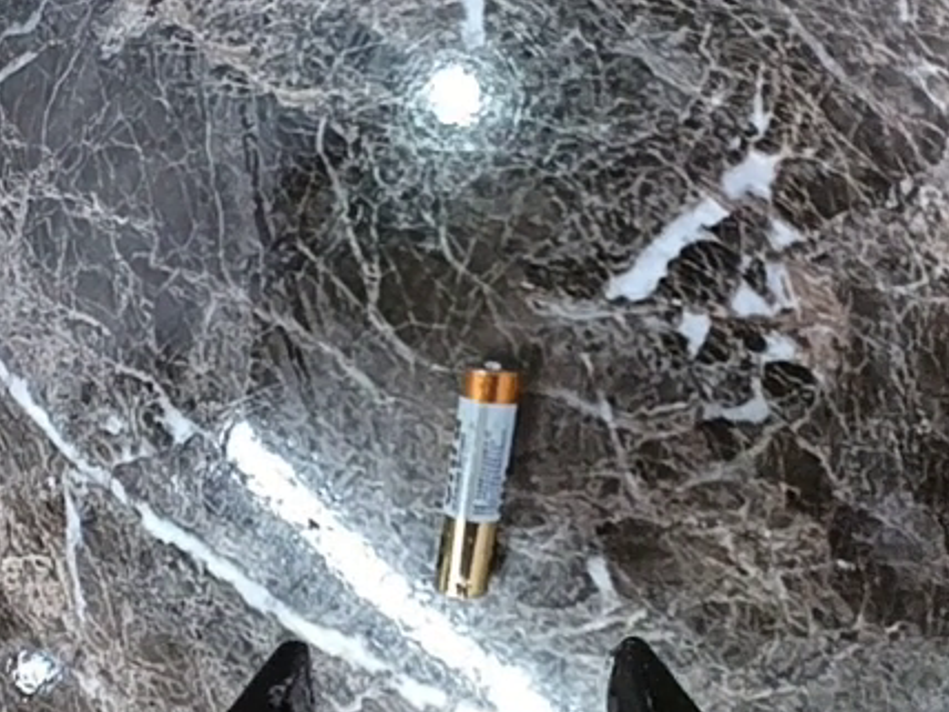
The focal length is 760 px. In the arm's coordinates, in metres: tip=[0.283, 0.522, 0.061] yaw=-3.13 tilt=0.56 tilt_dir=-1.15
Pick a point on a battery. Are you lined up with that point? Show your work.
Battery: pixel (486, 387)
Going straight down, the gripper lands at: (519, 577)
Offset right in the picture: about -0.004 m
Offset up in the picture: about 0.037 m
Picture right, in the arm's axes = (cos(yaw), sin(yaw)) = (cos(-3.13), sin(-3.13)) = (-1.000, -0.012)
Picture up, in the arm's axes = (-sin(yaw), cos(yaw)) = (0.012, -1.000)
Move = offset right * picture right + offset up * picture up = -0.004 * (-1.000, -0.012) + 0.037 * (0.012, -1.000) = (0.004, -0.037) m
Target = tip + move = (0.283, 0.522) + (0.004, -0.037) = (0.287, 0.485) m
Distance to move = sqrt(0.004^2 + (-0.037)^2) = 0.037 m
Lined up (within 0.02 m)? 0.037 >= 0.02, so no
